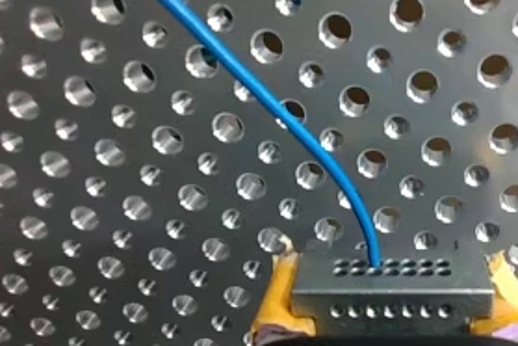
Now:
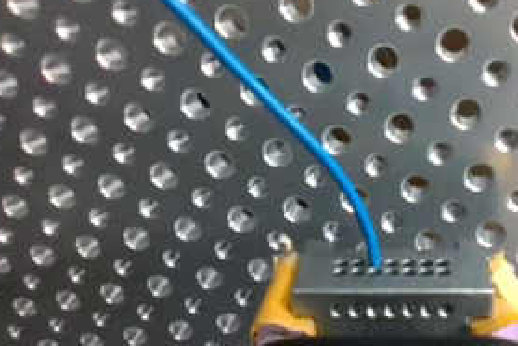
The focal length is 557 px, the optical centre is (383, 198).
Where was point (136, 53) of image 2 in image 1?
out of view
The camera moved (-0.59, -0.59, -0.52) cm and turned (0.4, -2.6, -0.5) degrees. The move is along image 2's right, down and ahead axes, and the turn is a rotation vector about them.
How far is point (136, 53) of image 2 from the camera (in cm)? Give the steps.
In image 1: out of view, so can't triangulate
Estimated depth: about 16.8 cm
